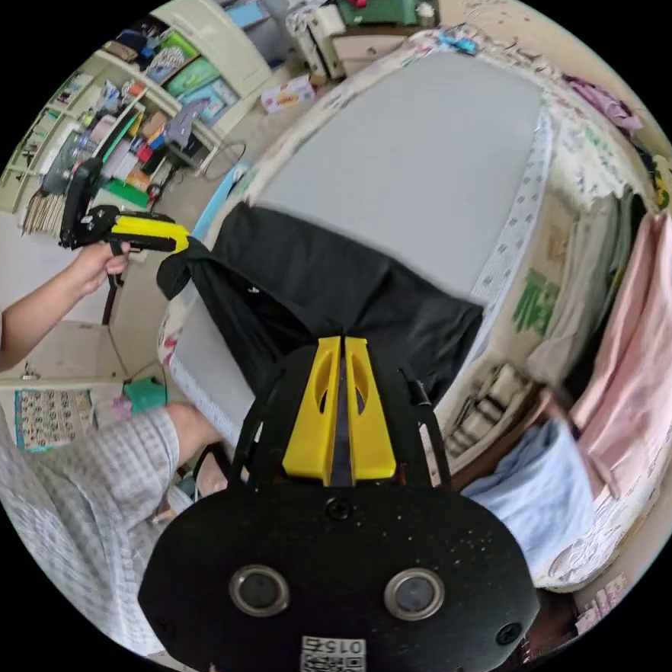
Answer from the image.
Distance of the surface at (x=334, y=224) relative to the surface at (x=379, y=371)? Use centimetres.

about 31.6 cm

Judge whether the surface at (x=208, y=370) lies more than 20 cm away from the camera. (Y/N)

Y

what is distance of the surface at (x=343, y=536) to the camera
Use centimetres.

about 3.7 cm

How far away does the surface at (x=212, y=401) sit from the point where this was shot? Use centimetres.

about 38.2 cm

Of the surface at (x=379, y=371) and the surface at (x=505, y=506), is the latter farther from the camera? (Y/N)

Y

